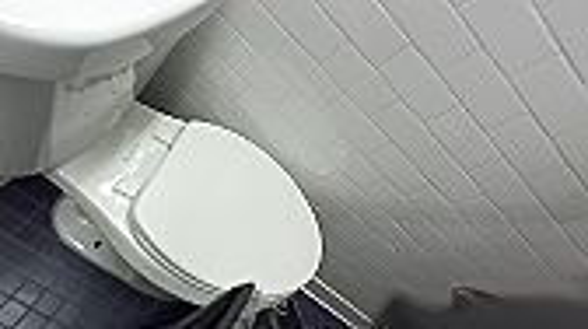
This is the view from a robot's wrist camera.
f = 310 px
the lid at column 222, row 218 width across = 40.2 centimetres.
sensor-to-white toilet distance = 60.1 centimetres.
